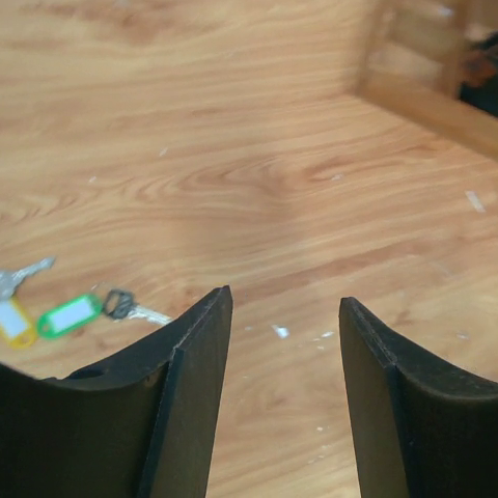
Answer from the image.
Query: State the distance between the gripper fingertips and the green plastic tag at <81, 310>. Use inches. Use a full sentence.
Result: The gap between the jaw tips and the green plastic tag at <81, 310> is about 9.1 inches.
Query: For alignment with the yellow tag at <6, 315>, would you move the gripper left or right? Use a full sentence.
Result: The yellow tag at <6, 315> is positioned to the gripper's left.
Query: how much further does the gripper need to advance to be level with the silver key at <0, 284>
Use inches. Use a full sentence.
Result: To be level with the silver key at <0, 284>, the gripper must still advance 3.6 inches.
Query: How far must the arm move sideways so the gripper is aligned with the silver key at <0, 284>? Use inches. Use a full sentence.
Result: The left-right offset of the silver key at <0, 284> with respect to the end effector is 8.6 inches to the left.
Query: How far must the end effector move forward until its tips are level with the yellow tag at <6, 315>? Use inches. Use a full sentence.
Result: The forward distance from the fingertips along the gripper's axis to the yellow tag at <6, 315> is 2.8 inches.
